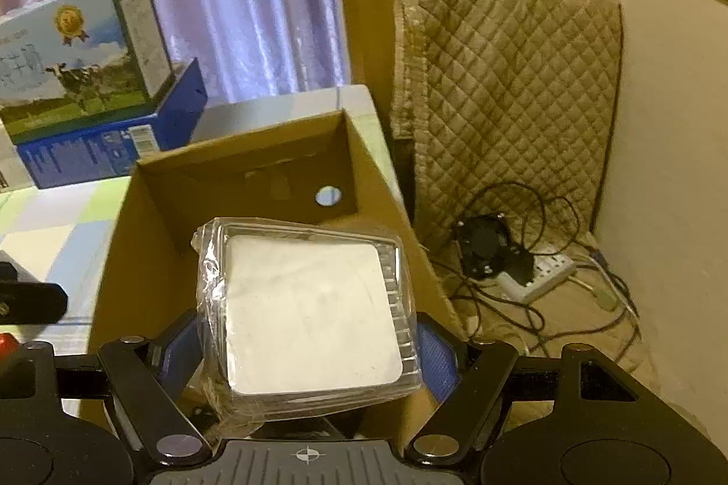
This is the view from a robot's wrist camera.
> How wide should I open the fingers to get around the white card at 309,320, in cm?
approx. 4.8 centimeters
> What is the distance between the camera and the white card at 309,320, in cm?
approx. 12.1 centimeters
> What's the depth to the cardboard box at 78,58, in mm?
approx. 510 millimeters
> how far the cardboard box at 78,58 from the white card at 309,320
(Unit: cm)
approx. 55.1 centimeters
